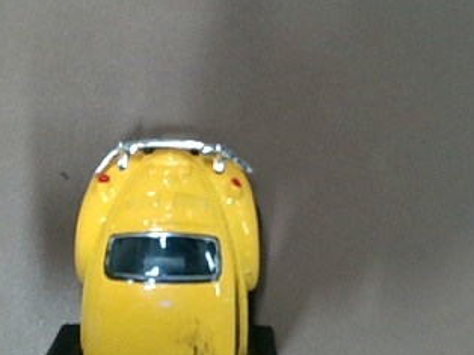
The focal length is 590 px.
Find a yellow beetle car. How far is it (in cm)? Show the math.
Location: (168, 248)
Edge pixels: (82, 322), (248, 322)
Size in the image = 248 - 82 = 166 px
Physical size ≈ 3.8 cm
Depth = focal length × physical size / size in the image = 590 × 3.8 / 166 = 13.5 cm
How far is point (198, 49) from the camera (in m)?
0.155
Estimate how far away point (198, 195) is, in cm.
13.6
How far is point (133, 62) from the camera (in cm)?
15.7
